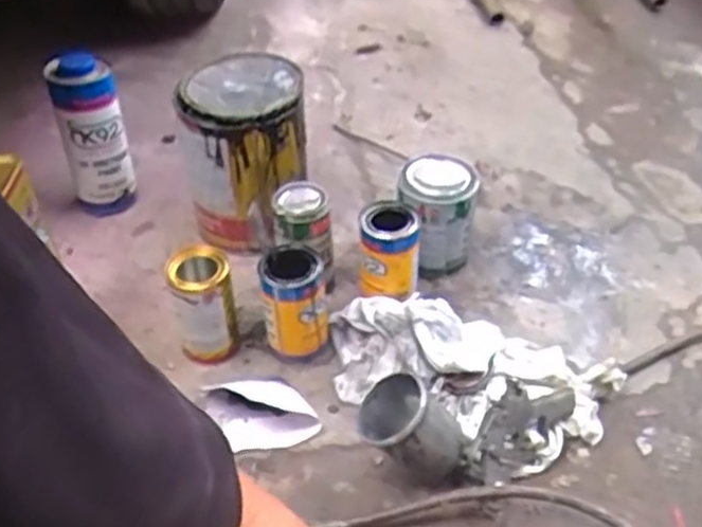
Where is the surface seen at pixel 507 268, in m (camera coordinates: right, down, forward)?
(0.213, 0.006, 1.077)

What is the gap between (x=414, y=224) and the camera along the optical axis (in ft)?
3.145

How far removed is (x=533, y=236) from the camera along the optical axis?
1.117 metres

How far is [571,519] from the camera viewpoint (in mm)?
803

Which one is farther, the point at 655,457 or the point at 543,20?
the point at 543,20

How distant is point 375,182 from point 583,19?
0.665 m

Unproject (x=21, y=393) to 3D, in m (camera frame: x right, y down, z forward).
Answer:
(-0.091, 0.036, 0.228)

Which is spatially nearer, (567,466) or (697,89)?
(567,466)

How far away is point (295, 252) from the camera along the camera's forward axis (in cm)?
91.6

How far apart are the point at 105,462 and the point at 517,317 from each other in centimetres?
80.1

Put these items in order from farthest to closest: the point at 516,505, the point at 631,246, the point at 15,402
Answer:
the point at 631,246, the point at 516,505, the point at 15,402

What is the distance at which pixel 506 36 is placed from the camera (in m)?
1.553

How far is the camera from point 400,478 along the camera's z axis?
33.08 inches

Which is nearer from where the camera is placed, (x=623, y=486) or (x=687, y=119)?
(x=623, y=486)

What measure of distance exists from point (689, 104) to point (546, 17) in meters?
0.416

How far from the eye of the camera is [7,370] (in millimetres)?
225

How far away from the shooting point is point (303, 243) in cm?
96.1

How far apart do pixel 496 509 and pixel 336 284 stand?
1.267ft

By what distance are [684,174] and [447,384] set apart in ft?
2.024

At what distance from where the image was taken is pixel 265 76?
1.037 meters

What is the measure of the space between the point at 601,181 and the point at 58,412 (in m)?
1.102

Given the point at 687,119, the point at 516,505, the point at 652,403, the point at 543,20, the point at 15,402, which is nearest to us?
the point at 15,402

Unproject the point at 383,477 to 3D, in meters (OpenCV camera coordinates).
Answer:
(0.035, 0.228, 0.839)
